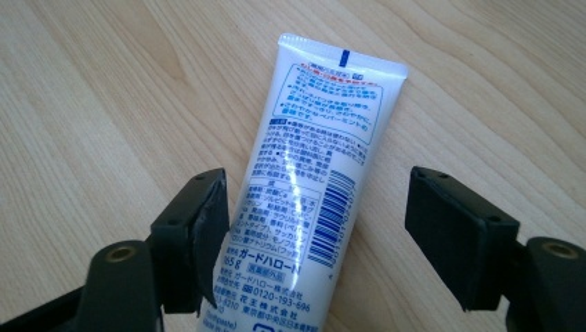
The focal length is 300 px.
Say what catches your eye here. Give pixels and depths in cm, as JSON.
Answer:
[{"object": "toothpaste tube", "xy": [311, 172], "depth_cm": 10.5}]

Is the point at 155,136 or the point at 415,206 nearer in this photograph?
the point at 415,206

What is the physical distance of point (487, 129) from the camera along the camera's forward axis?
139 millimetres

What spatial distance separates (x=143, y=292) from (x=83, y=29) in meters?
0.165

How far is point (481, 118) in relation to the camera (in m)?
0.140

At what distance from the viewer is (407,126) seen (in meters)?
0.140

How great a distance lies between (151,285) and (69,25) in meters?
0.170

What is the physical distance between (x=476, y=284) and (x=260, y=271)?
0.186 feet

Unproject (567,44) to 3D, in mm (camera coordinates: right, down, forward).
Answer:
(137, -60, 149)

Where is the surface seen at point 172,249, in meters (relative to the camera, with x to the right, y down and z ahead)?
(-0.025, 0.018, 0.062)

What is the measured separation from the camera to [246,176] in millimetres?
112

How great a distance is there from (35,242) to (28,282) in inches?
0.64

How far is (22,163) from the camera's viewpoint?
0.139 m

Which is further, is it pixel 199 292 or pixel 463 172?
pixel 463 172

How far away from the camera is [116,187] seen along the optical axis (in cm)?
13.5

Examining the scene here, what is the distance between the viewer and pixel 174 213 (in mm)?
67

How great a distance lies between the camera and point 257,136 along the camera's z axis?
120mm

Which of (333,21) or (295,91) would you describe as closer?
(295,91)
